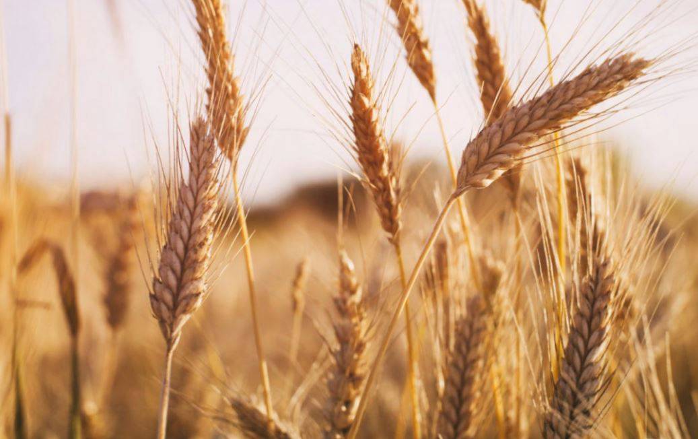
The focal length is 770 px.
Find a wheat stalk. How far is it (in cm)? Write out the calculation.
Pixel: (380, 186)
Edges: (355, 44), (419, 432)
Size in pixels = sqrt((419 - 355)^2 + (432 - 44)^2) = 393 px
Physical size ≈ 15.3 cm
Depth = focal length * physical size / size in pixels = 770 * 15.3 / 393 = 30.0 cm
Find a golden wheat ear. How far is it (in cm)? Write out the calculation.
Pixel: (542, 119)
Edges: (458, 175), (641, 58)
Size in pixels = sqrt((641 - 458)^2 + (175 - 58)^2) = 217 px
Physical size ≈ 7.8 cm
Depth = focal length * physical size / size in pixels = 770 * 7.8 / 217 = 27.7 cm
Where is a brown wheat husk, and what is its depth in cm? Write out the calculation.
Pixel: (188, 238)
Edges: (169, 345), (204, 120)
Size in pixels = sqrt((204 - 169)^2 + (345 - 120)^2) = 228 px
Physical size ≈ 8.1 cm
Depth = focal length * physical size / size in pixels = 770 * 8.1 / 228 = 27.4 cm
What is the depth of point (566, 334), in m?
0.309
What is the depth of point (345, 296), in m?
0.334
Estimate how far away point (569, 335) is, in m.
0.300
